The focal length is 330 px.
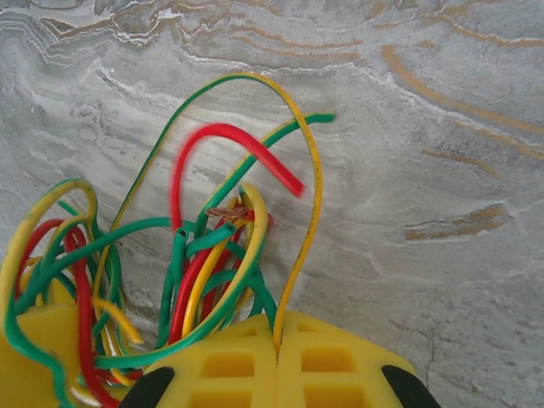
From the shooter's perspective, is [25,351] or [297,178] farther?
[297,178]

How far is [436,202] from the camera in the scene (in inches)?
3.35

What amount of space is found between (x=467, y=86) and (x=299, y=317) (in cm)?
7.1

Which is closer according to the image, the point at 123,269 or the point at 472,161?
the point at 472,161

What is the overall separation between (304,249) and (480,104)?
5.9cm

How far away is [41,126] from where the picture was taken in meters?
0.149

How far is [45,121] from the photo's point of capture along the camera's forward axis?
5.81 inches

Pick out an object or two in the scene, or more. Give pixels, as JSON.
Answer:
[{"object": "thin yellow-green wire", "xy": [317, 197]}]

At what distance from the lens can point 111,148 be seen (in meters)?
0.131

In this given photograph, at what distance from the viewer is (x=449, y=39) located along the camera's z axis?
8.1 cm

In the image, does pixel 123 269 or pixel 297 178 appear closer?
pixel 297 178

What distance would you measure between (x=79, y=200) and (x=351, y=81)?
0.121m

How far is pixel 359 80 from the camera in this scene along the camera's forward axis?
0.298 ft

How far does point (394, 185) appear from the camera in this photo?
0.089m

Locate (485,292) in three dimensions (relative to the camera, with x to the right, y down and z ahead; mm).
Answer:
(53, 22, 82)

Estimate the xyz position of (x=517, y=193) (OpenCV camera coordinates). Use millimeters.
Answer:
(58, -3, 78)

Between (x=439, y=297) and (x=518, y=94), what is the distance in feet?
0.173

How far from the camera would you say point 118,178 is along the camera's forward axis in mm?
131
